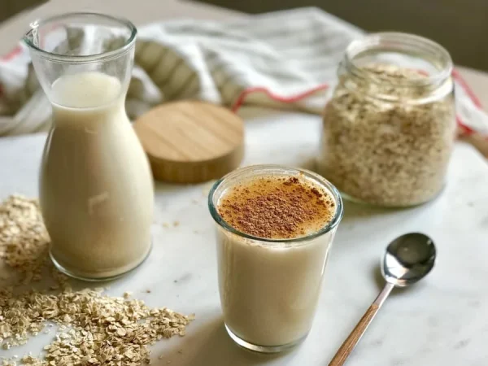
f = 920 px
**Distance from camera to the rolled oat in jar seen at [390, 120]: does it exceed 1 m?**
No.

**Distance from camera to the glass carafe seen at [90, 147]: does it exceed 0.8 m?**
No.

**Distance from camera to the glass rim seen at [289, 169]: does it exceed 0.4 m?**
Yes.

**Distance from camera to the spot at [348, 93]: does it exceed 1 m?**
No.

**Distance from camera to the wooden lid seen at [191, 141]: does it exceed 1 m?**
No.

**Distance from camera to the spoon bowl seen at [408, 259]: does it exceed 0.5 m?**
Yes.

